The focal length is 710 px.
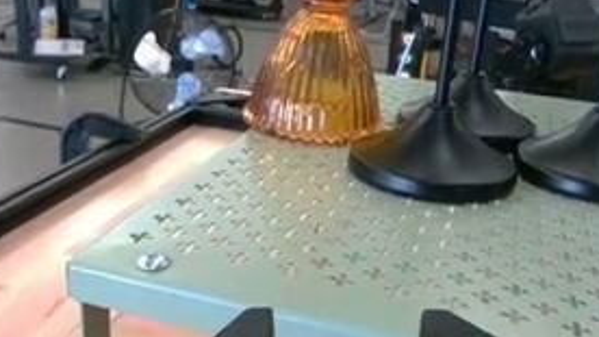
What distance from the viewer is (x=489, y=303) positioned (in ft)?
0.657

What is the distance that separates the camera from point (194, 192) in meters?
0.262

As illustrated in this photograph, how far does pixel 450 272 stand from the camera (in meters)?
0.216

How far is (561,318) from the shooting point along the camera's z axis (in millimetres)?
195

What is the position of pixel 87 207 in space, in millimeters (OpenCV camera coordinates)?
(-172, 32, 567)

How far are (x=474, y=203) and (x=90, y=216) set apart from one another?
0.365m

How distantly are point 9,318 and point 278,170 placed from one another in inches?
8.89

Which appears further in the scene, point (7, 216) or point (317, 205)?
point (7, 216)

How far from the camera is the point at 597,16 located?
0.651 metres

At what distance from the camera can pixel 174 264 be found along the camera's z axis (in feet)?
0.691

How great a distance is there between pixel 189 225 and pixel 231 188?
0.036 metres

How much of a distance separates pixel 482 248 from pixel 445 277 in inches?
1.05

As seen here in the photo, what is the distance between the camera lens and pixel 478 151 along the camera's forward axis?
283mm

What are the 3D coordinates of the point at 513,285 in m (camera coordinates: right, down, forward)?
(0.064, 0.036, 0.211)

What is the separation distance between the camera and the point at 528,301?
203mm

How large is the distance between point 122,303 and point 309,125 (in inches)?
5.58

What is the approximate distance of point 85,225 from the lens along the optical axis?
0.534 metres

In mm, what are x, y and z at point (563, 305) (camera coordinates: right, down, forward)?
(76, 40, 202)
